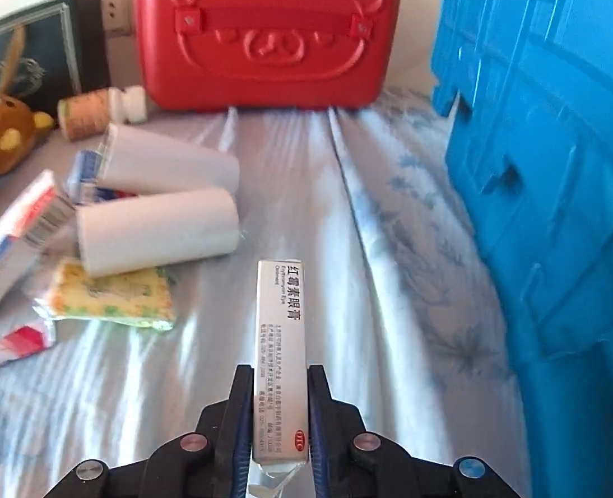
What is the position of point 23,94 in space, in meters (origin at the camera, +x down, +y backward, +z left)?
(-0.212, -0.298, 0.350)

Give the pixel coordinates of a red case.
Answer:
(266, 19)

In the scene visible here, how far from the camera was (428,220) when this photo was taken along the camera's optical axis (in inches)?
11.41

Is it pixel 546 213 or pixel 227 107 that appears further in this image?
pixel 227 107

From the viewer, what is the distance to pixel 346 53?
1.147ft

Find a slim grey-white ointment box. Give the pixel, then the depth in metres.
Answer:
[281, 344], 0.106 metres

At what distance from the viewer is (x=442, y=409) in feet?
0.559

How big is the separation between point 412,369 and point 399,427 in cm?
3.4

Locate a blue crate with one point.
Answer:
(594,154)

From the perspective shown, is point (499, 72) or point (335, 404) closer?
point (335, 404)

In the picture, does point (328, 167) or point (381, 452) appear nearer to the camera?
point (381, 452)

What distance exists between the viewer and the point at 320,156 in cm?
32.9

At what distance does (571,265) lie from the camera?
0.109 metres

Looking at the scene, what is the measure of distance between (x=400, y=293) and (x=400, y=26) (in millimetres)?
501

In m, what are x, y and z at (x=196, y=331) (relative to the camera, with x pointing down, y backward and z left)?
(0.047, -0.188, 0.063)

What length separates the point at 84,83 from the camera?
33.4 centimetres

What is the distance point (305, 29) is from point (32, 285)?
13.67 inches

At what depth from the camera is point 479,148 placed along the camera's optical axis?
0.204 m

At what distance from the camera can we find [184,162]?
0.224 metres

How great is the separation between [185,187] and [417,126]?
0.341m
